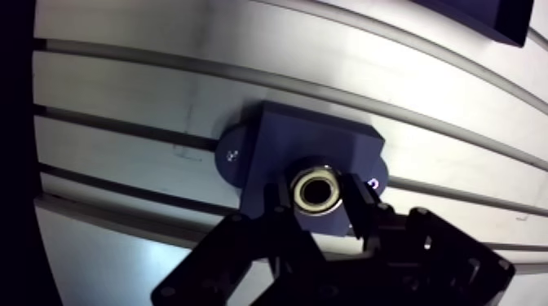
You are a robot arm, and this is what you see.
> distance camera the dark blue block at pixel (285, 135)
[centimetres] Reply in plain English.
It's about 17.5cm away.
